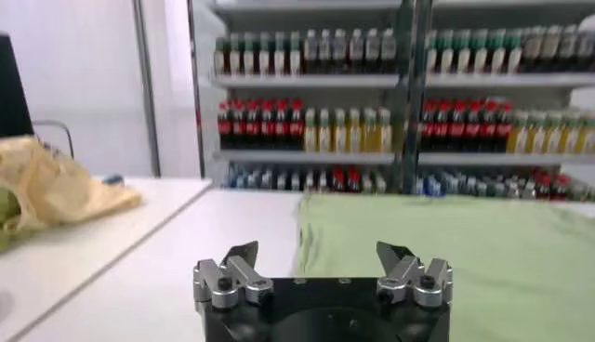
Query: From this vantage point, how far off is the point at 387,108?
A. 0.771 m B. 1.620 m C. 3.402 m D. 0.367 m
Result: B.
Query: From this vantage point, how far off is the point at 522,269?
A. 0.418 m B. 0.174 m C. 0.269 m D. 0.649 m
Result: A.
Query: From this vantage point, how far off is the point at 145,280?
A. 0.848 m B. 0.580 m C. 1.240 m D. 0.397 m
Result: D.
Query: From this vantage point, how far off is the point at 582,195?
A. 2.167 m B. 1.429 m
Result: B.
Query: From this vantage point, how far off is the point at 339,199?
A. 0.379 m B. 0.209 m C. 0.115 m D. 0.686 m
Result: D.
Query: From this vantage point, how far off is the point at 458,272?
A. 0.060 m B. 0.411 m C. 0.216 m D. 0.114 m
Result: B.
